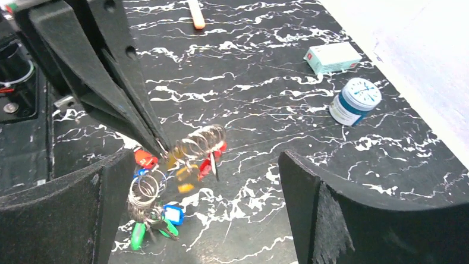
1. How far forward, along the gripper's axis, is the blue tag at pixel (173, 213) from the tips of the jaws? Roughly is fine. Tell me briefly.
That'd be 45 millimeters.
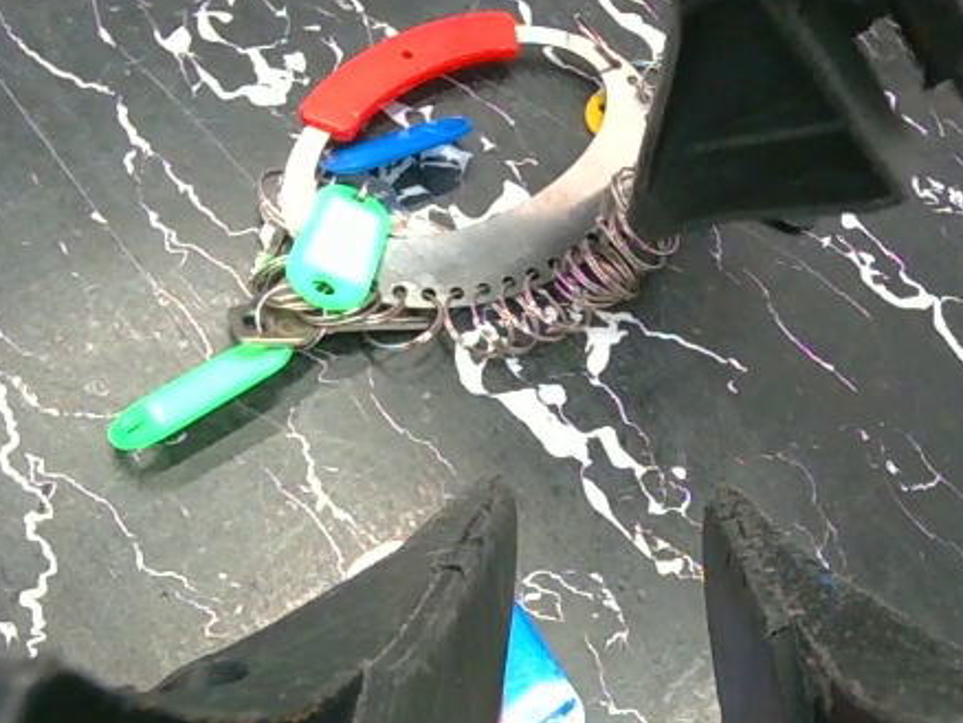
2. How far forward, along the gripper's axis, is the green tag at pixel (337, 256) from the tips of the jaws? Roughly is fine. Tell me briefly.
That'd be 106 millimeters.
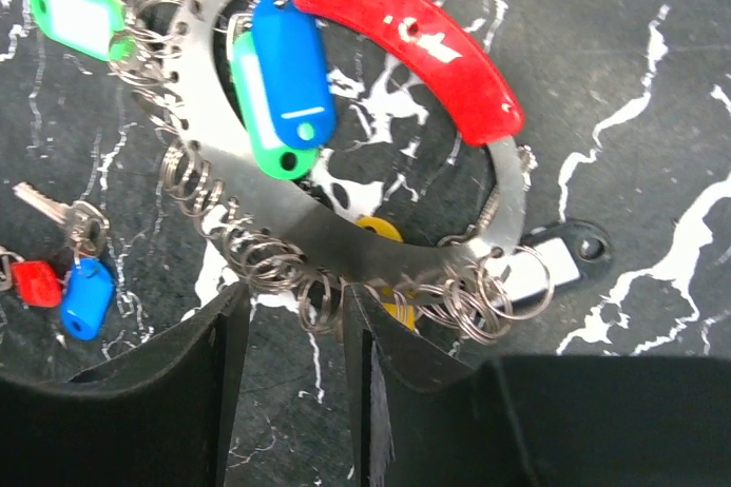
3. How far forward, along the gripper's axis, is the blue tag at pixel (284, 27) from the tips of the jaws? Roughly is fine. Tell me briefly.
That'd be 57 millimeters.
